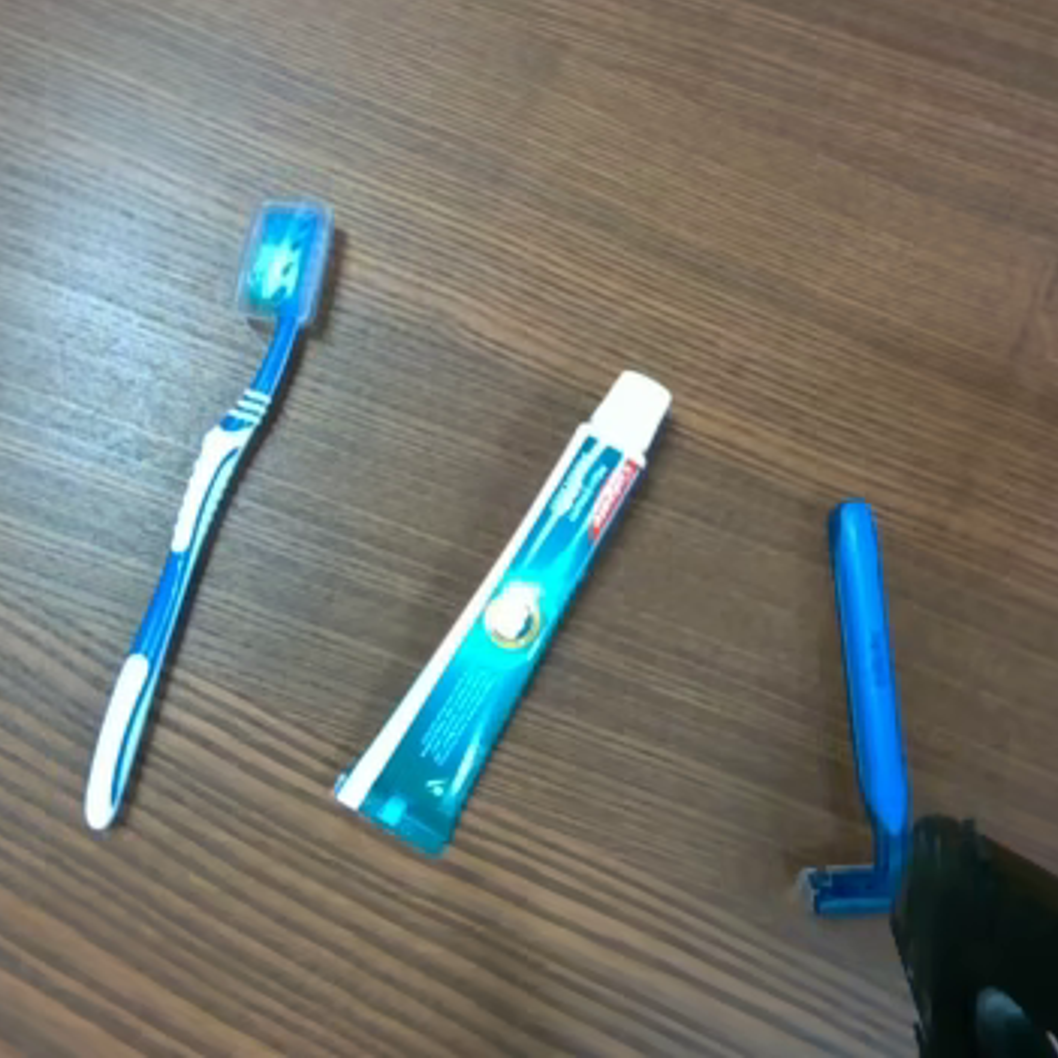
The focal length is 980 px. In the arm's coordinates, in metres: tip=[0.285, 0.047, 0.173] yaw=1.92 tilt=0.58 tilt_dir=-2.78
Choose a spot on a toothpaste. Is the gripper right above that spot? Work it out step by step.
Toothpaste: at (408, 782)
Where the gripper would land: (431, 720)
Gap right in the picture ≈ -0.006 m
Gap up in the picture ≈ -0.017 m
Picture right, in the arm's axes = (cos(yaw), sin(yaw)) = (cos(1.92), sin(1.92)) = (-0.342, 0.940)
Picture up, in the arm's axes = (-sin(yaw), cos(yaw)) = (-0.940, -0.342)
Move = gap right × picture right + gap up × picture up = -0.006 × (-0.342, 0.940) + (-0.017) × (-0.940, -0.342) = (0.018, 0.000) m
Goal = tip + move = (0.285, 0.047) + (0.018, 0.000) = (0.303, 0.047) m
Distance to move = √(0.018² + 0.000²) = 0.018 m
Lined up (within 0.02 m)? 0.018 < 0.02, so yes
